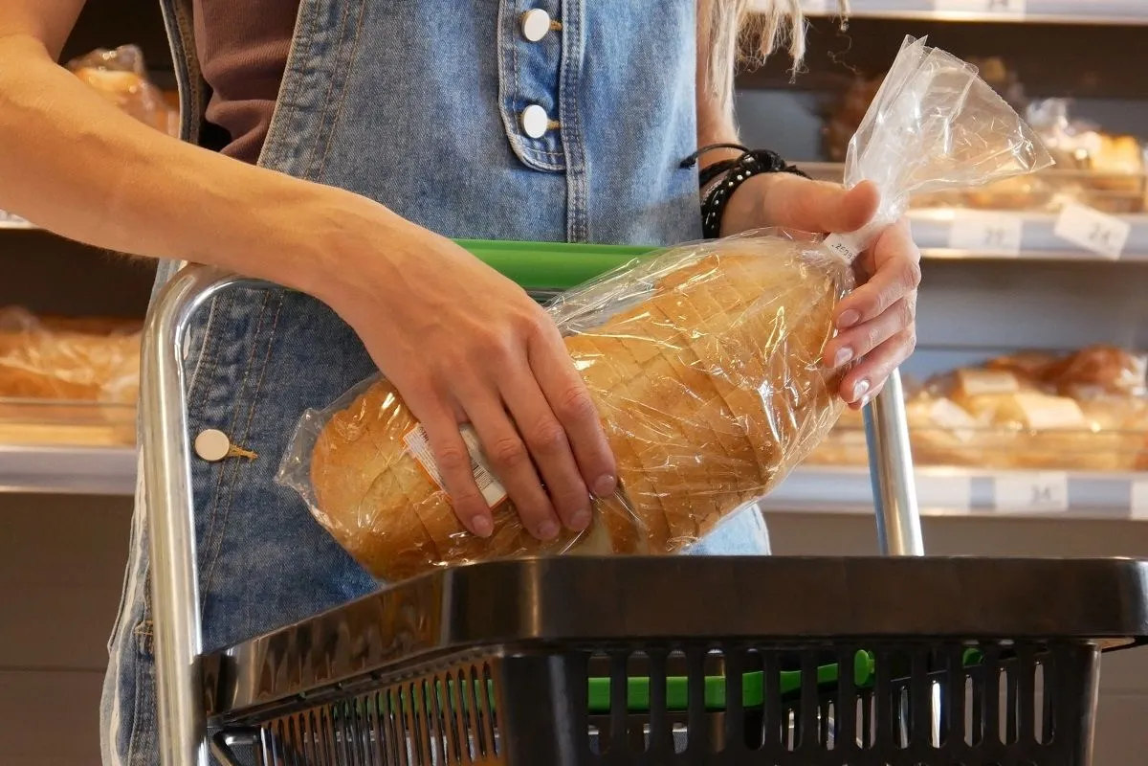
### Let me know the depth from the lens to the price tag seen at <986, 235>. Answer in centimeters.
173.2 centimeters

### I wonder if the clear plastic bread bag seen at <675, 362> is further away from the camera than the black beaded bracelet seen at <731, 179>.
nope

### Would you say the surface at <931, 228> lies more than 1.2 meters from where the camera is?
yep

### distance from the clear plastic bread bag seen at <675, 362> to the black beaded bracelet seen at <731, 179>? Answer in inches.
9.7 inches

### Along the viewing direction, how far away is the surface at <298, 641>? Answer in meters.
0.816 meters

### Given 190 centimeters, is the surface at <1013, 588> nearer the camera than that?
yep

